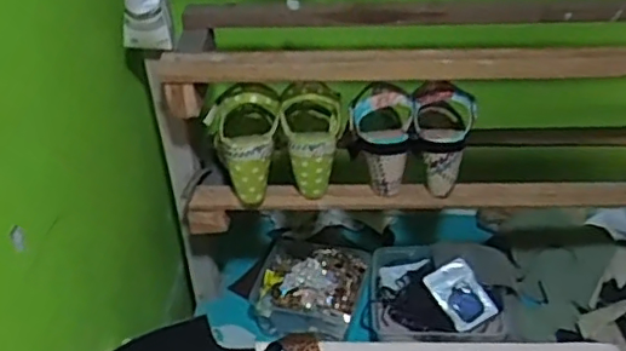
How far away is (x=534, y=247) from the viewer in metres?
1.118

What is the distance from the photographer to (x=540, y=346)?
0.823 metres

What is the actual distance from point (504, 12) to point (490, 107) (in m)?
0.199

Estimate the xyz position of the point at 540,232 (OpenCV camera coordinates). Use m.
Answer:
(0.371, 0.094, 1.111)

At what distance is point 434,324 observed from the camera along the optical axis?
981 mm

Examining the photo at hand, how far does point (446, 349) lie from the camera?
831mm

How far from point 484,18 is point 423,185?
0.804 feet

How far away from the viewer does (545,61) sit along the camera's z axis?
81.1cm

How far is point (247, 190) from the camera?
0.908m

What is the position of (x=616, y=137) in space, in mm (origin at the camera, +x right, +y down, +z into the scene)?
(463, -58, 1043)

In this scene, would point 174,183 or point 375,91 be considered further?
point 174,183

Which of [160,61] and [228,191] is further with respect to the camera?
[228,191]

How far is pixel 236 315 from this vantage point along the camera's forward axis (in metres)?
1.139

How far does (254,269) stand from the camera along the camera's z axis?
1202 millimetres

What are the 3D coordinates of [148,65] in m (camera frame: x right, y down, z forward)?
(-0.207, -0.137, 0.892)

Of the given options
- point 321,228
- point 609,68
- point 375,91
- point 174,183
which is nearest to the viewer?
point 609,68

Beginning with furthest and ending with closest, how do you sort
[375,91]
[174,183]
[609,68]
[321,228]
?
1. [321,228]
2. [174,183]
3. [375,91]
4. [609,68]

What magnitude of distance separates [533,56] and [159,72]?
444 millimetres

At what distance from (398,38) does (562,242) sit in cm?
42.4

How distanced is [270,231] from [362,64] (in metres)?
0.541

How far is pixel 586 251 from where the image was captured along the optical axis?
1093mm

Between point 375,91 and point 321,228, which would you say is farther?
point 321,228

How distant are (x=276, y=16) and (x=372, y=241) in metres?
0.450
